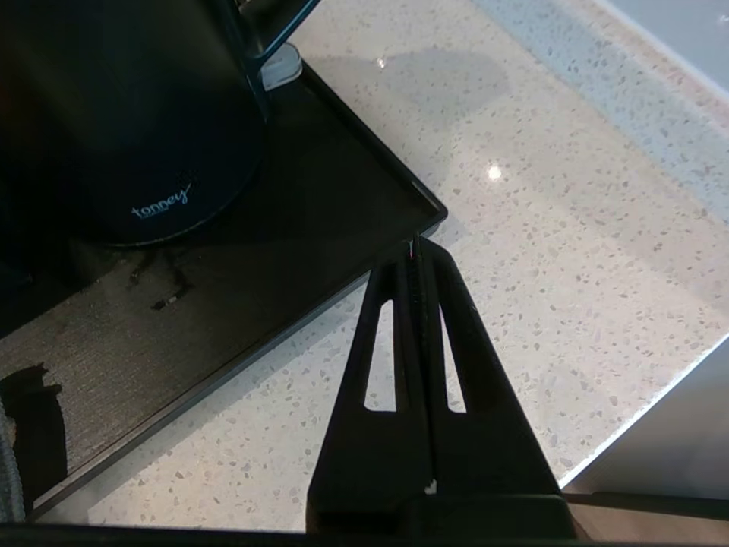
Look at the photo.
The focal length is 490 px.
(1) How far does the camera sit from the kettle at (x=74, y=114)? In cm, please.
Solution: Its depth is about 18.0 cm.
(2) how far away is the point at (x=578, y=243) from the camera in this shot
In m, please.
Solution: Depth: 0.259 m.
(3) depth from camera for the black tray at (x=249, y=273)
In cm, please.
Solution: Somewhere near 25.1 cm.
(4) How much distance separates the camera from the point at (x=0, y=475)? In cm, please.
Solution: Depth: 19.7 cm.
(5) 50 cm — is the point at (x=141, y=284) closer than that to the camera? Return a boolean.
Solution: true
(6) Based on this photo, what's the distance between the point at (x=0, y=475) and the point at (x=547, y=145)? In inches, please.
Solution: ~12.1 in
